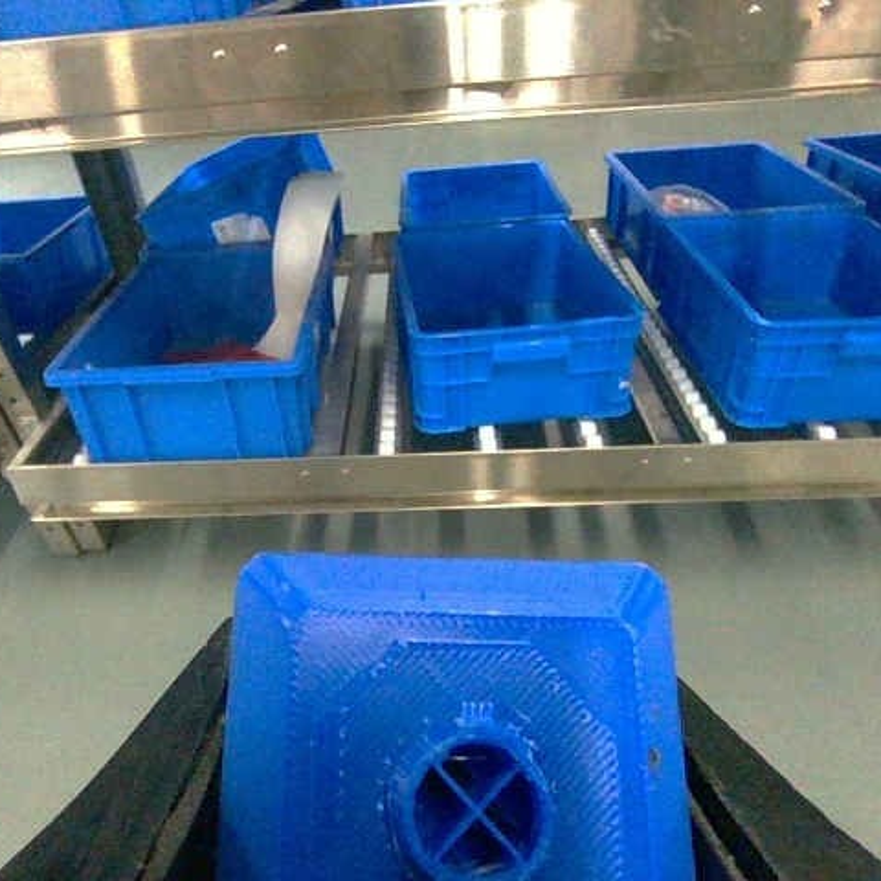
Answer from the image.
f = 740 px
Input: Could you tell me the width of the crate located at (511,312)?
A) 0.3 meters
B) 0.2 meters
C) 1.5 meters
D) 0.7 meters
Output: A) 0.3 meters
Input: the depth at the crate located at (511,312)?
A) 1.4 meters
B) 4.4 meters
C) 2.5 meters
D) 0.8 meters
Output: A) 1.4 meters
